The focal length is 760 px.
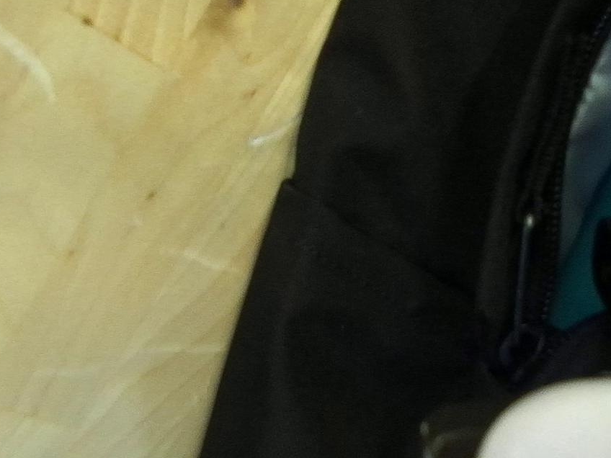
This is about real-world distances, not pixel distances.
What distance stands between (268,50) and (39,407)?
0.363 ft

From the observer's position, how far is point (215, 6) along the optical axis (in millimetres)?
194

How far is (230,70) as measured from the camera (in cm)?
20.0

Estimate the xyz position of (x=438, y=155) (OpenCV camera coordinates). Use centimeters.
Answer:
(3.7, -2.0, 20.4)

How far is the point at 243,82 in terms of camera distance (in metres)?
0.203

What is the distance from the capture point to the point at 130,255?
203 mm

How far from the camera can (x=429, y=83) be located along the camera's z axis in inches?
7.93

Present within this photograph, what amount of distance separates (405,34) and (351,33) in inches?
0.60

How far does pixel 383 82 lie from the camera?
0.675 feet

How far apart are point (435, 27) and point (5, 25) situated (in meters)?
0.105

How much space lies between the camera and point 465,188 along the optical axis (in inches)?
7.97

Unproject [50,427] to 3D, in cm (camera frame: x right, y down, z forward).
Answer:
(-6.6, 5.2, 20.7)

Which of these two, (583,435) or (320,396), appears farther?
(320,396)

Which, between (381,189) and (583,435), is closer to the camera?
(583,435)

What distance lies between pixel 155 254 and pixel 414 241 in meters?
0.071

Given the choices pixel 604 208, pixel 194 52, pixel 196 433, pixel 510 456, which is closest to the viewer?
pixel 510 456

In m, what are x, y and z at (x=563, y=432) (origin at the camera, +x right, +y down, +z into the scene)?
(0.029, 0.023, 0.082)

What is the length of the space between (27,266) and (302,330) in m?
0.074

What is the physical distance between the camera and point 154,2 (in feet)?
0.613

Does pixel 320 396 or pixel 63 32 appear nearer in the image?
pixel 63 32

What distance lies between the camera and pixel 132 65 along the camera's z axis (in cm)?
18.9

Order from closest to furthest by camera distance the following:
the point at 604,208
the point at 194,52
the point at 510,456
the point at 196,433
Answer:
the point at 510,456 → the point at 604,208 → the point at 194,52 → the point at 196,433

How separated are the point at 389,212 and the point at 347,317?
3.3 centimetres
